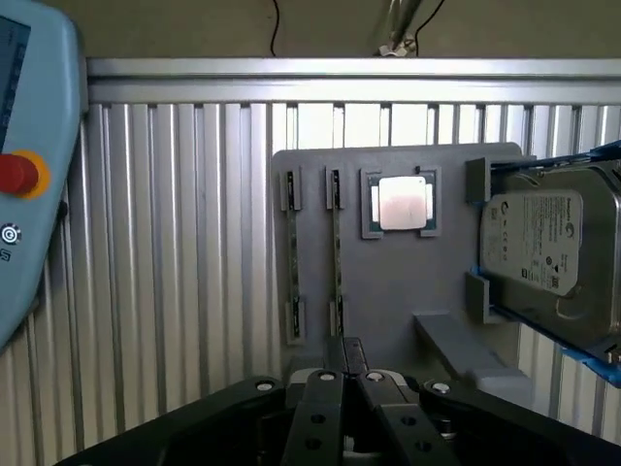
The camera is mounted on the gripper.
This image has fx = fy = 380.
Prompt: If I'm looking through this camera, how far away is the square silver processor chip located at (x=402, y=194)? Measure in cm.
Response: Roughly 30.5 centimeters from the viewpoint.

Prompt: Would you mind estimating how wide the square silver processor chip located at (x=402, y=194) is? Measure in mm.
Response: Best guess: 38 millimeters.

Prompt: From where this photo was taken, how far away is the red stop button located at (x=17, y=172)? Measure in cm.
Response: It's roughly 27.0 centimeters from the lens.

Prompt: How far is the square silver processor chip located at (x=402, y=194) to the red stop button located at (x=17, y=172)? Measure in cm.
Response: It's about 28.5 centimeters.

